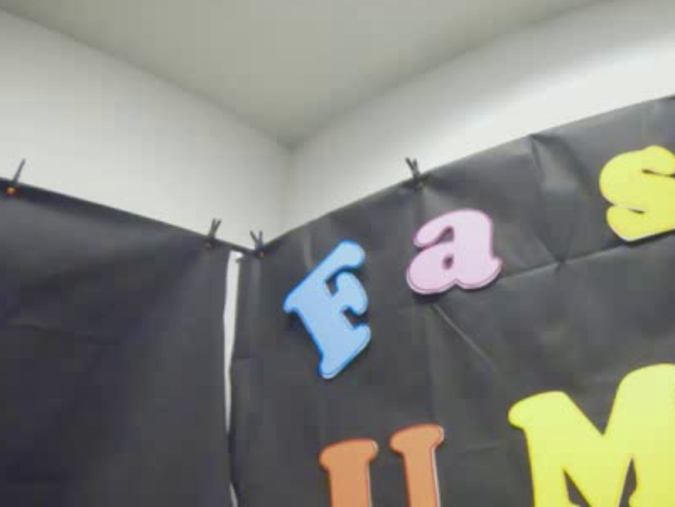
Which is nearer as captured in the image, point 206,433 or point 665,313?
point 665,313

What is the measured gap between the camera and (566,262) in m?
1.083

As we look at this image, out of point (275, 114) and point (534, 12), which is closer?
point (534, 12)

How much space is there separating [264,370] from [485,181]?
815mm

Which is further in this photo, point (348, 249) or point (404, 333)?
point (348, 249)

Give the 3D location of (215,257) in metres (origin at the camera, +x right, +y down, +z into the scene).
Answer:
(-0.409, -0.004, 1.775)

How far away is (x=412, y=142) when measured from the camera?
2173mm

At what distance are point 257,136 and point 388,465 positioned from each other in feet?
7.471

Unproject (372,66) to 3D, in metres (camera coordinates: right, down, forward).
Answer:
(0.084, -1.083, 2.643)

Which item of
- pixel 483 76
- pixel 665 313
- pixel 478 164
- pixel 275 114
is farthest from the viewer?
pixel 275 114

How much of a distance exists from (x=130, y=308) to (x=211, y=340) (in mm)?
280

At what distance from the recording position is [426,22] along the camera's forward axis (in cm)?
239.7

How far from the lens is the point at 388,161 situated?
2198mm

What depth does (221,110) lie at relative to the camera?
2.863 metres

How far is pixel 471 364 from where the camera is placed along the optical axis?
111.0cm

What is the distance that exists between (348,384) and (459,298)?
361 millimetres

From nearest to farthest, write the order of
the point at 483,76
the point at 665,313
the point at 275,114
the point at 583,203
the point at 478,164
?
the point at 665,313, the point at 583,203, the point at 478,164, the point at 483,76, the point at 275,114

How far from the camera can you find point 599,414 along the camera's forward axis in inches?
34.55

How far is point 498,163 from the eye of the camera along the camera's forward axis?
4.408ft

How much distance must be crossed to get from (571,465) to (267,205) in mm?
2103

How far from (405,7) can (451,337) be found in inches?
76.13

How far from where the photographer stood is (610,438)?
2.749 feet

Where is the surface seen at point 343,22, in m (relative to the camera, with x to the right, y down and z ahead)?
(-0.095, -1.272, 2.433)
